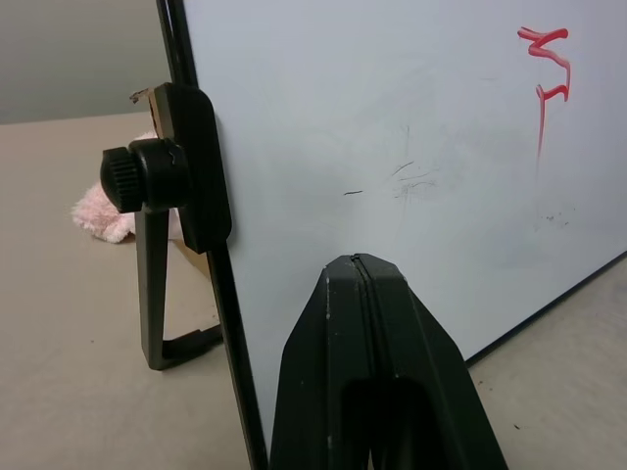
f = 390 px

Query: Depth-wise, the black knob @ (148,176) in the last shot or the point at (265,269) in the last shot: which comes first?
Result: The black knob @ (148,176) in the last shot is closest.
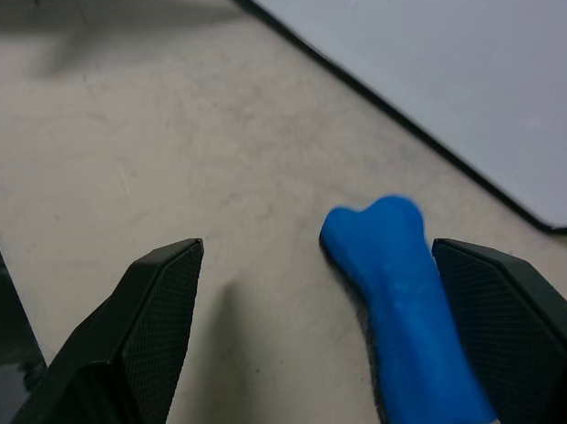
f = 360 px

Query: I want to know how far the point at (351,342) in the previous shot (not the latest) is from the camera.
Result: The point at (351,342) in the previous shot (not the latest) sits about 6.3 centimeters away.
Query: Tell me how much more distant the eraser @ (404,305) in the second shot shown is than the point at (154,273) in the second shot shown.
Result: The gap is 3.7 centimeters.
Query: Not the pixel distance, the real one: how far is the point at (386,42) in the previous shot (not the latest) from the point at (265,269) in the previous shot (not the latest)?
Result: 7.6 centimeters
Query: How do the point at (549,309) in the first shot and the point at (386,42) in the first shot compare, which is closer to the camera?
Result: The point at (386,42) in the first shot is nearer.
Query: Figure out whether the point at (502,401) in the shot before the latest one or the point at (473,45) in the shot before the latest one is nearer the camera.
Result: I'd say the point at (473,45) in the shot before the latest one.
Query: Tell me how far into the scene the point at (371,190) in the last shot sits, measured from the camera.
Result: It's roughly 16.4 centimeters from the lens.
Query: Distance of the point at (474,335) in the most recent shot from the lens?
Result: I'd estimate 8.3 centimeters.
